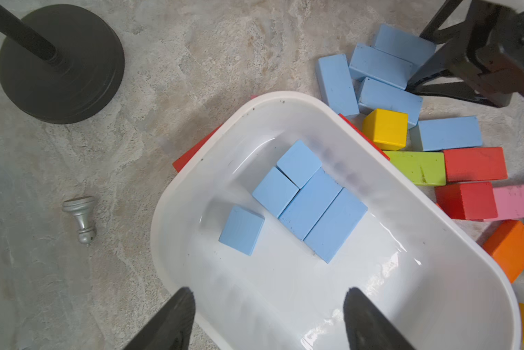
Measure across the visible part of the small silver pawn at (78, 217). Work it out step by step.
Real size ≈ 3.8 cm
Opposite edges: (77, 198), (81, 242)
Size in the image = √((81 - 77)² + (242 - 198)²) = 44 px
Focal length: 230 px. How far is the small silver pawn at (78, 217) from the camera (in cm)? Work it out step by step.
Distance = focal length · real size / size in the image = 230 · 3.8 / 44 = 19.9 cm
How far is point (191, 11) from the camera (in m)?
0.24
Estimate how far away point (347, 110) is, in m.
0.22
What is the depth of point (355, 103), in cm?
22.1
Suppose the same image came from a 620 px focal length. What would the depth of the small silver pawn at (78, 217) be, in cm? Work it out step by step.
Distance = focal length · real size / size in the image = 620 · 3.8 / 44 = 53.5 cm
